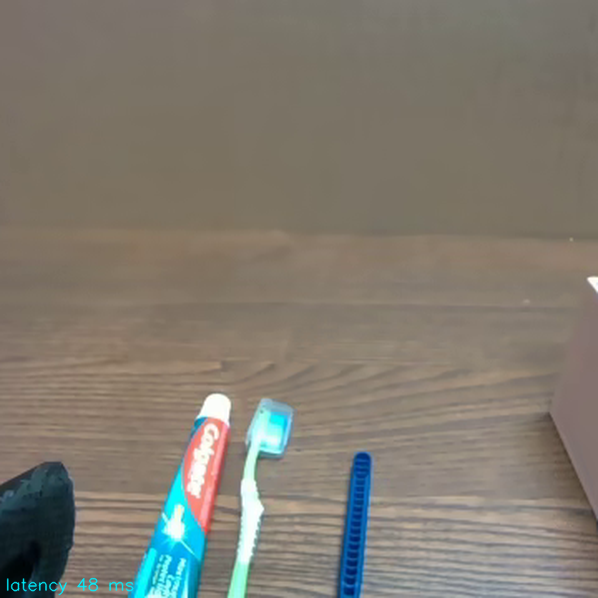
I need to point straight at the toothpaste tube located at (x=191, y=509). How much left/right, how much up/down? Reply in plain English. 7.5cm to the left and 14.2cm down, roughly.
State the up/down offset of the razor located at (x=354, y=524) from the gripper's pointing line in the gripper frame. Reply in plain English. A correction of 15.5cm down.
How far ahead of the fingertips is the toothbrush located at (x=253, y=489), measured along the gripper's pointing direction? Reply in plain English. 14.9cm forward.
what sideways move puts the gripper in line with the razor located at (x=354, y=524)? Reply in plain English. It's 0.7cm to the right.
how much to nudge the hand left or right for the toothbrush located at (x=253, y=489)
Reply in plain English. 4.8cm to the left to line up with the toothbrush located at (x=253, y=489).
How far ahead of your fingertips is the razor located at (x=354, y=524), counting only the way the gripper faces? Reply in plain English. Something like 12.9cm.
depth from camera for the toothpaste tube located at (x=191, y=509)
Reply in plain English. About 27.1cm from the camera.
